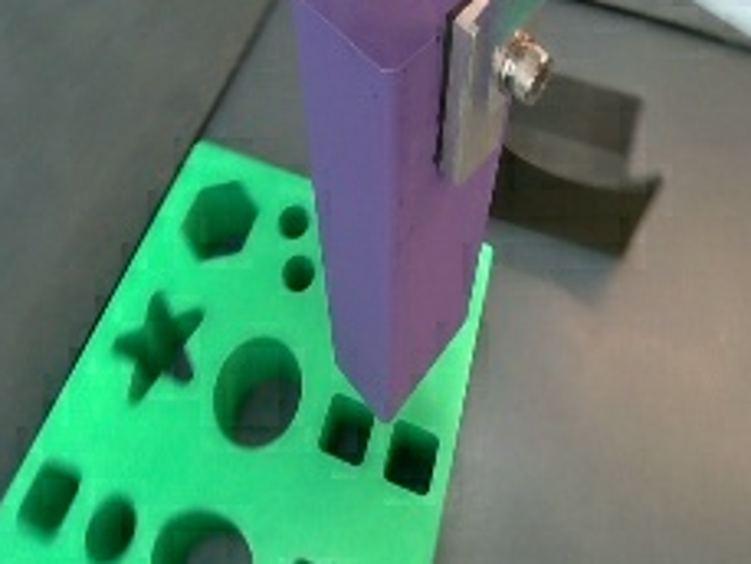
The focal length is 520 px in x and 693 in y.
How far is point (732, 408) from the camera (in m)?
0.354
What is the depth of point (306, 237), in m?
0.352
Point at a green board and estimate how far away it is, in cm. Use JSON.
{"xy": [211, 401], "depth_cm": 30.2}
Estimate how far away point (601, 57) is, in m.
0.506
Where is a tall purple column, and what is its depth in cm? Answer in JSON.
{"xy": [398, 241], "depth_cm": 15.9}
